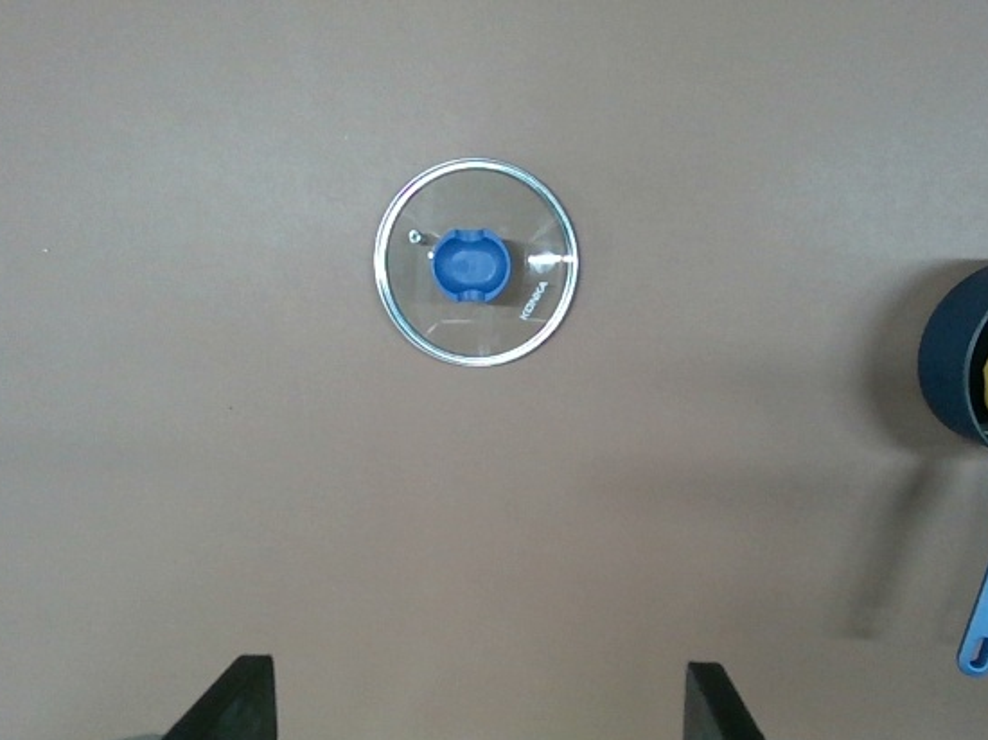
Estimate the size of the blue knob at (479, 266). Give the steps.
True size ≈ 6.2 cm
Endpoints: (432, 266), (511, 266)
Size in the image = 511 − 432 = 79 px
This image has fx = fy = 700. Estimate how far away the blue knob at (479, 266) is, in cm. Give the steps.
Depth = focal length × true size / size in the image = 700 × 6.2 / 79 = 54.9 cm
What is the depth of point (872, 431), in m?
0.617
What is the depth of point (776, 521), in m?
0.640
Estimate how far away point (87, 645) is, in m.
0.697
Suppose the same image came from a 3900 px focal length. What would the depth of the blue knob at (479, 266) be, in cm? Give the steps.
Depth = focal length × true size / size in the image = 3900 × 6.2 / 79 = 306.1 cm
